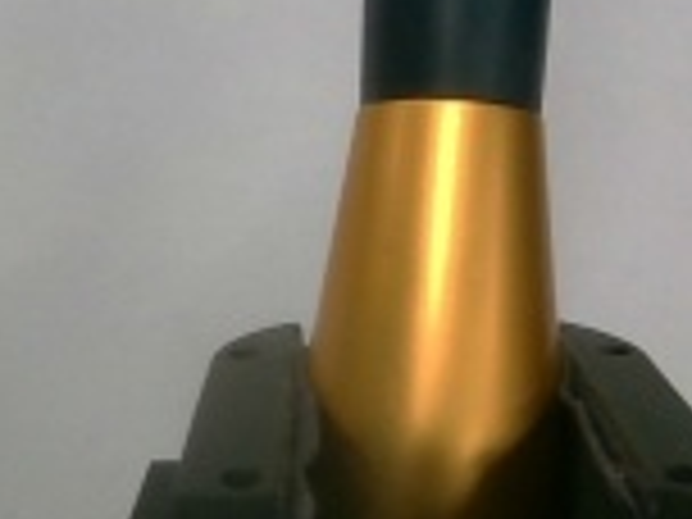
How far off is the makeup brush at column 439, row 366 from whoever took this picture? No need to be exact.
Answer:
approximately 7 centimeters
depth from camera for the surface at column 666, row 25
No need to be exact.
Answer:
approximately 22 centimeters
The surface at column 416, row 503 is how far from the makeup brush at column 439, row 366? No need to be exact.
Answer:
approximately 1 centimeter
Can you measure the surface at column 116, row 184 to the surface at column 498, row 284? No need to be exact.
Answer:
approximately 12 centimeters
